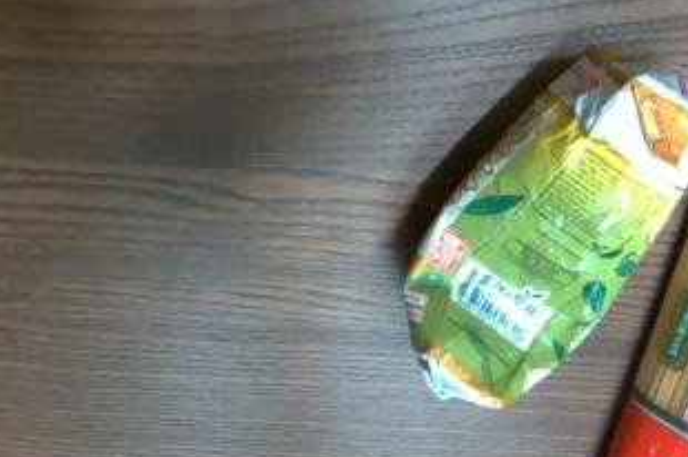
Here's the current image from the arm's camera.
Prompt: In a vertically flipped version of this photo, is the barcode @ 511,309 on the left or right?
Response: right

Prompt: Rotate this image 180 degrees: would the green packet @ 555,211 then appear higher than the barcode?
Response: no

Prompt: Sweeping upward from the bottom border of the picture, would the green packet @ 555,211 be reached after the barcode?
Response: yes

